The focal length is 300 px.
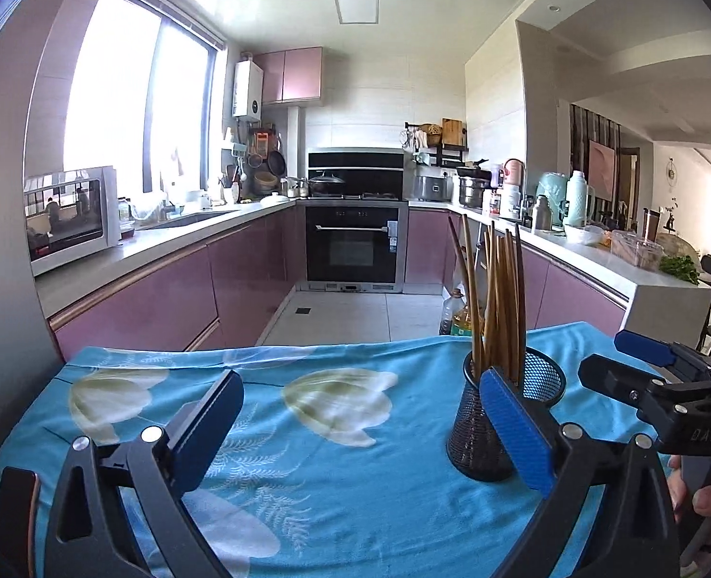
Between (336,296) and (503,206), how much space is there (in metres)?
1.482

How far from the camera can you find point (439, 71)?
2276 millimetres

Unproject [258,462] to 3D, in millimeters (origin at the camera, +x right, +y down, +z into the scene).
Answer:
(-87, 155, 221)

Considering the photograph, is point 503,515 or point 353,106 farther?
point 353,106

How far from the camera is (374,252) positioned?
2.407 m

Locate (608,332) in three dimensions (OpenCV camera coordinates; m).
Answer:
(0.656, 0.114, 0.549)

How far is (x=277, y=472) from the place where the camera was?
0.699 ft

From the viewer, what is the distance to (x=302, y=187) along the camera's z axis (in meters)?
2.593

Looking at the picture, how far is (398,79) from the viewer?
2344 millimetres

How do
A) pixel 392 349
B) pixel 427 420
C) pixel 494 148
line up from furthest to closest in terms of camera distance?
1. pixel 494 148
2. pixel 392 349
3. pixel 427 420

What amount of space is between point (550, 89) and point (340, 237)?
1984 millimetres

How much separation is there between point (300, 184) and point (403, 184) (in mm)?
961

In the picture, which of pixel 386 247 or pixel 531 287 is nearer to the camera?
pixel 531 287

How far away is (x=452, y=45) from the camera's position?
1839 millimetres

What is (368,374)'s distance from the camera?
353 millimetres

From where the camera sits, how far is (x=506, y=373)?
22.0cm

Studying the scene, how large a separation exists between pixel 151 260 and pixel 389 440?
30.81 inches

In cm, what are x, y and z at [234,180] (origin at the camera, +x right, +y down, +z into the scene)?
(-95.3, -84.3, 206.5)

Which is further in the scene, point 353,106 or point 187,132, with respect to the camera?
point 353,106

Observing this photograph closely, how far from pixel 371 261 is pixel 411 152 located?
1144mm

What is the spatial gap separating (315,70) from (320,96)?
0.283 meters

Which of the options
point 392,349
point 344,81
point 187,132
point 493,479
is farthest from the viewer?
point 344,81

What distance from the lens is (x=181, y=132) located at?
1619mm
